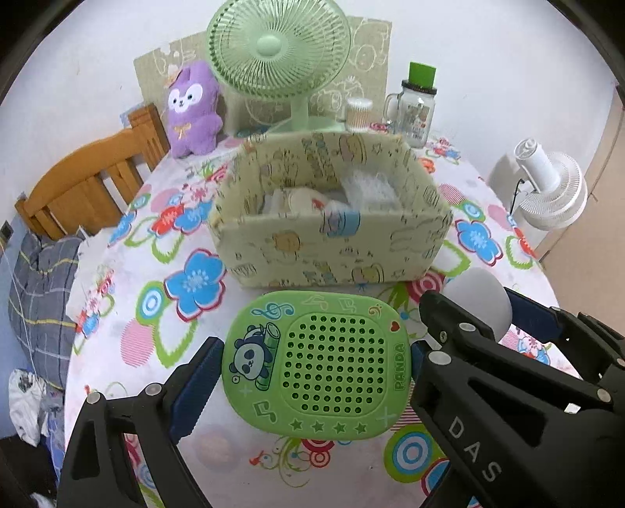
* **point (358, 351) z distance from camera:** 0.109 metres
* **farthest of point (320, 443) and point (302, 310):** point (320, 443)
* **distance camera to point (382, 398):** 0.096 metres
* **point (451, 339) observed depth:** 0.080 metres
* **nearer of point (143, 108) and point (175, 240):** point (175, 240)
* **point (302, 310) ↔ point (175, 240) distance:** 0.270 metres
